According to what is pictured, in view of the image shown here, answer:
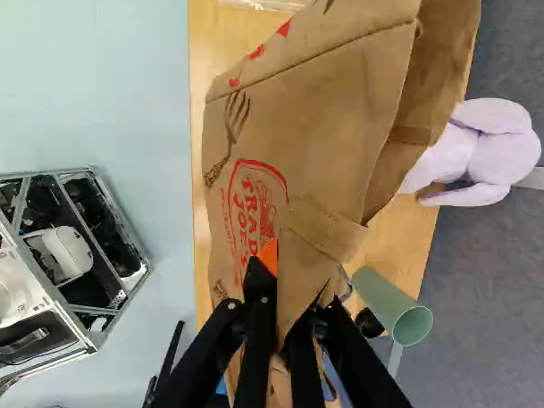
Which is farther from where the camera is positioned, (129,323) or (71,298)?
(129,323)

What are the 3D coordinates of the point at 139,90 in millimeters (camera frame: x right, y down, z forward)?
(-580, -496, 984)

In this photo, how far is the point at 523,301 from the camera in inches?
14.95

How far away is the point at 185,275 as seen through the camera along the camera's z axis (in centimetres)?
119.6

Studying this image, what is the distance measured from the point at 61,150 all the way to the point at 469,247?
5.033 feet

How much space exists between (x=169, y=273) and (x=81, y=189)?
0.56 m

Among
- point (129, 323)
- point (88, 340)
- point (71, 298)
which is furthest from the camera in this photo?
point (129, 323)

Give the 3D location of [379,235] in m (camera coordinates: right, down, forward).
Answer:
(0.268, 0.079, 0.523)

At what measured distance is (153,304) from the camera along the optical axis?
1.20 metres

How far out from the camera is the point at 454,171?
400 mm

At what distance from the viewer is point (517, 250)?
0.40 metres

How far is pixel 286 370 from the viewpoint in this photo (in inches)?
3.94

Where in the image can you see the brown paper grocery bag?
(300, 125)

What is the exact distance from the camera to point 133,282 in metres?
1.01

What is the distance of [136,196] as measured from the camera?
1069mm

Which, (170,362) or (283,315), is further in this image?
(170,362)

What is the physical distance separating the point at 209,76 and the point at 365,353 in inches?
17.55

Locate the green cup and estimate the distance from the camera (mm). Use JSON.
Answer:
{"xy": [395, 304], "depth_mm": 392}

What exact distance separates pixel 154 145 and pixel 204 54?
780mm
